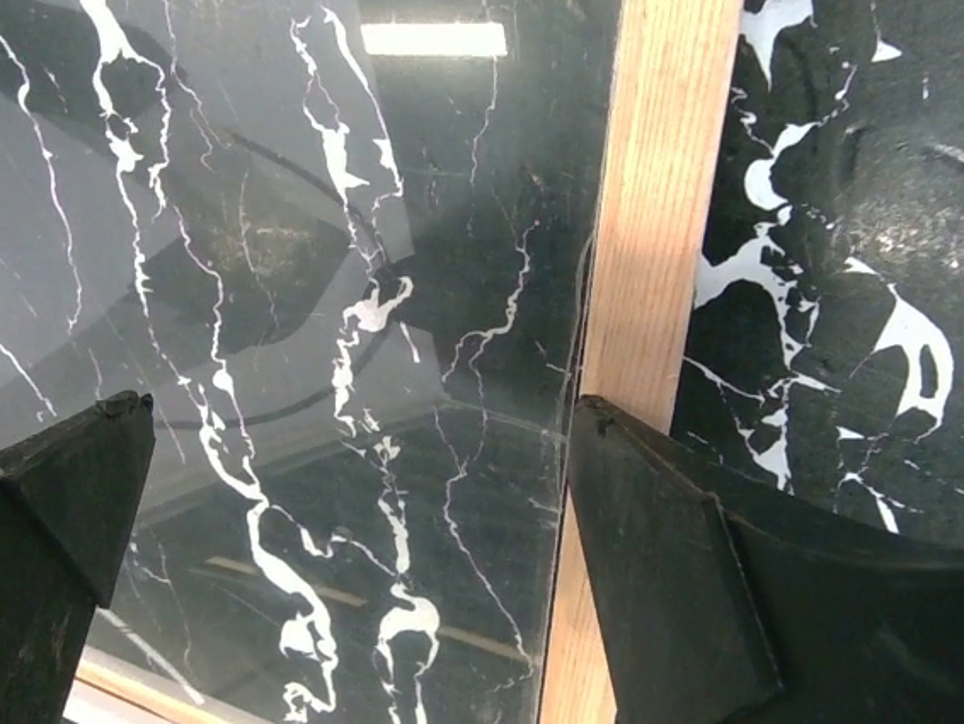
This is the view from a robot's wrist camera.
side shift to align with the pane at 186,143	left 44 millimeters
axial distance tip to the pane at 186,143	76 millimeters
